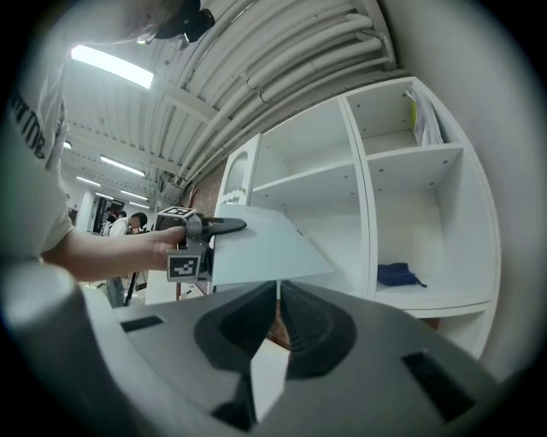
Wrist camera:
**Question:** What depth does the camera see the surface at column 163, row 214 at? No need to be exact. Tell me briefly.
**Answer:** Approximately 20 cm.

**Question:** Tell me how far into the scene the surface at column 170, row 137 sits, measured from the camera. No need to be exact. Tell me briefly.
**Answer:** Close to 166 cm.

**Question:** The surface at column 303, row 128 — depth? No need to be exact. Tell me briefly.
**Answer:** Roughly 50 cm.

